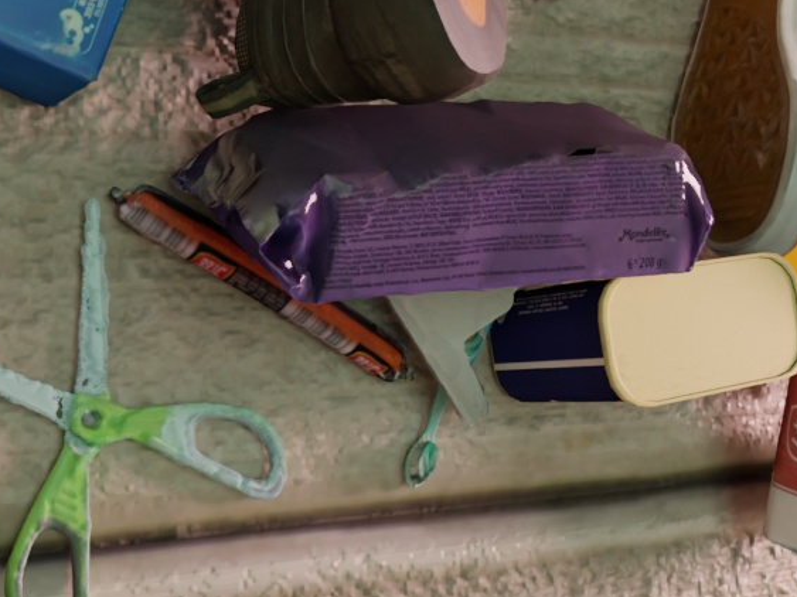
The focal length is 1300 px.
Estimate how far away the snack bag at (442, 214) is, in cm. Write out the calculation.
Edges: (179, 190), (685, 152)
Physical span ≈ 20.5 cm
Span in pixels = sqrt((685 - 179)^2 + (190 - 152)^2) = 507 px
Distance from the camera = focal length * physical span / span in pixels = 1300 * 20.5 / 507 = 52.6 cm
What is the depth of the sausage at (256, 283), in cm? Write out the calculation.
Edges: (112, 189), (412, 372)
Physical span ≈ 14.7 cm
Span in pixels = sqrt((412 - 112)^2 + (372 - 189)^2) = 351 px
Distance from the camera = focal length * physical span / span in pixels = 1300 * 14.7 / 351 = 54.4 cm
